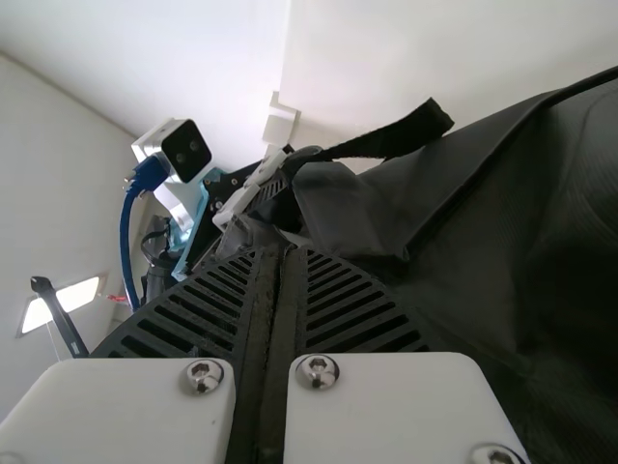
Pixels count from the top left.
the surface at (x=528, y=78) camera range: 43.7 cm
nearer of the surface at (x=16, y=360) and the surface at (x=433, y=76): the surface at (x=433, y=76)
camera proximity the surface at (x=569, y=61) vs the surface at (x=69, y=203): the surface at (x=569, y=61)
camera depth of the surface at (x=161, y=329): 8.0 cm
